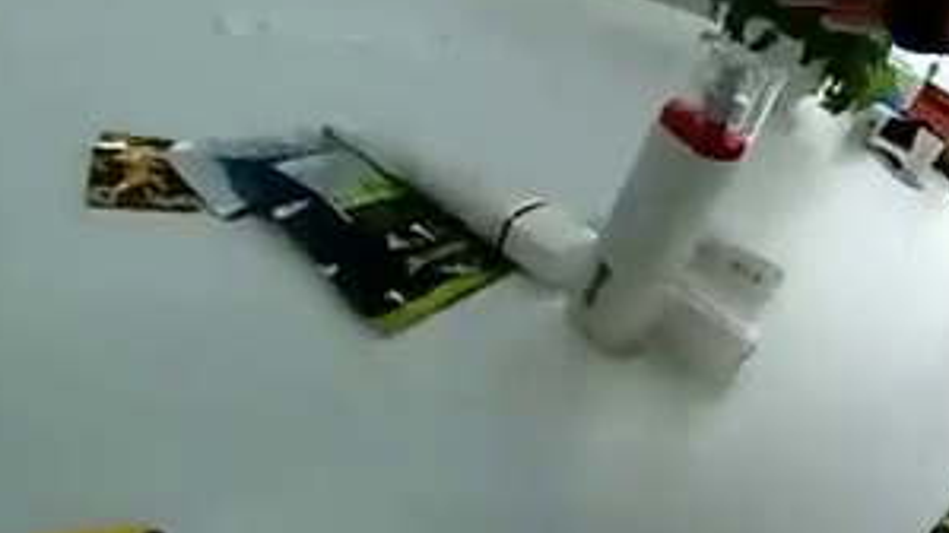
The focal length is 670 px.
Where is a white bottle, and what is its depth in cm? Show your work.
Location: (687, 160)
Edge pixels: (615, 201), (698, 242)
Apparent span = sqrt((698 - 615)^2 + (242 - 201)^2) = 93 px
True span: about 4.5 cm
Depth = focal length * true span / apparent span = 670 * 4.5 / 93 = 32.4 cm
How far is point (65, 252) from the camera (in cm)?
24.5
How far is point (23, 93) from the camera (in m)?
0.316
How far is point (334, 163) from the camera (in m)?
0.388
